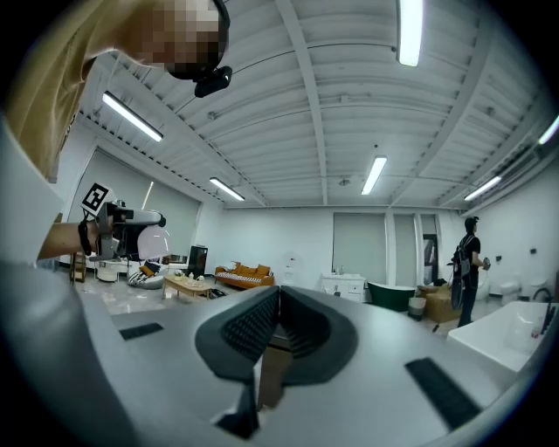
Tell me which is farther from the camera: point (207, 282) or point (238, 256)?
point (238, 256)

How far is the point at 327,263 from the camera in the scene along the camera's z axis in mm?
3299

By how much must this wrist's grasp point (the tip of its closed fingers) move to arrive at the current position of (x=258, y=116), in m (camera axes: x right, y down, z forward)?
(-0.214, -1.424, 1.330)

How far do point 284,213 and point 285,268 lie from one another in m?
1.69

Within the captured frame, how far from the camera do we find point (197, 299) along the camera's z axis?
7.299 feet

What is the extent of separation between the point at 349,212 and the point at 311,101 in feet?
10.28

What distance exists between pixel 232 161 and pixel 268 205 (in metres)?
2.00

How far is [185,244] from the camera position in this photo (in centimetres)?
374.5

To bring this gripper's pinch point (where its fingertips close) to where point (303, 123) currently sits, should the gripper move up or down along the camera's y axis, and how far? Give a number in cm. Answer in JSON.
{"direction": "up", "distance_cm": 135.6}

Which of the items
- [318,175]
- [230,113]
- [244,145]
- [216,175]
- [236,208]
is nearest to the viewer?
[230,113]

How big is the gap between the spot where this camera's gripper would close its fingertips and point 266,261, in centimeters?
396.7

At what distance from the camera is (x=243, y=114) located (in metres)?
1.42

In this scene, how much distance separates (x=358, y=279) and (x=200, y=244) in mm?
4703

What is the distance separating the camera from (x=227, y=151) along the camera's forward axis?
85.08 inches

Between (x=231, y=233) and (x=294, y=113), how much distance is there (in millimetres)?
4167

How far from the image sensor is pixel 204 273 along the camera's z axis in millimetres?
4135

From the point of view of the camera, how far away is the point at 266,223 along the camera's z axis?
13.913ft

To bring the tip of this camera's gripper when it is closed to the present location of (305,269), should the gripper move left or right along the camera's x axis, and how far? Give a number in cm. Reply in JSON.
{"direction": "right", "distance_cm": 81.3}

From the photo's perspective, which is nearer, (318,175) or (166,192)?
(318,175)

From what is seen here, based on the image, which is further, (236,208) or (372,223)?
(236,208)

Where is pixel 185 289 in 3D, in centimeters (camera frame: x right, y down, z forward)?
(-141.0, 105.9, 168.3)

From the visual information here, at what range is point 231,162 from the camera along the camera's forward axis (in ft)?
8.12

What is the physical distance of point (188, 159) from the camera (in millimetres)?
2456

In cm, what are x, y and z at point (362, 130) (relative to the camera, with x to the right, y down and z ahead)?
(118.3, -124.3, 138.3)

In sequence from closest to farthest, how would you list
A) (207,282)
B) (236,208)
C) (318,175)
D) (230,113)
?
(230,113) → (318,175) → (207,282) → (236,208)

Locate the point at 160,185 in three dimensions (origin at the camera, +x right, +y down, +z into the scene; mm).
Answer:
(-3308, -1038, 2975)

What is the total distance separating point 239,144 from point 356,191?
283.6 cm
